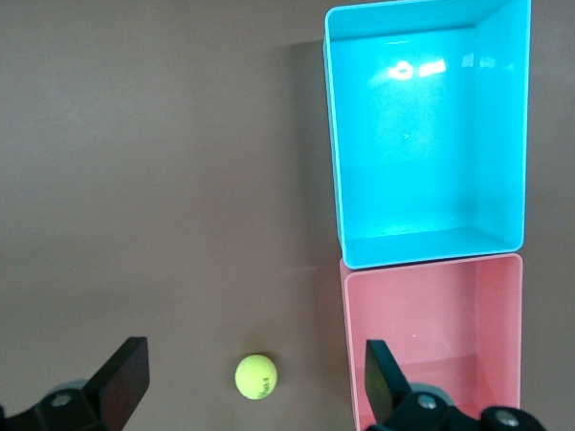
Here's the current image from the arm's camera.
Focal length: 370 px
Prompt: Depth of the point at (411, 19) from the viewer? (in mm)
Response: 472 mm.

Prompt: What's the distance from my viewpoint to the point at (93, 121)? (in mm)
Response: 536 mm.

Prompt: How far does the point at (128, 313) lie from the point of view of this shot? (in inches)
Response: 23.5 in.

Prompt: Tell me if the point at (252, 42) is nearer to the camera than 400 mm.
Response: No.

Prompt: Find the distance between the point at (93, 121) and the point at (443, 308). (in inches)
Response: 24.3 in.

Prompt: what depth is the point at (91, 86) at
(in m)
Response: 0.526 m.

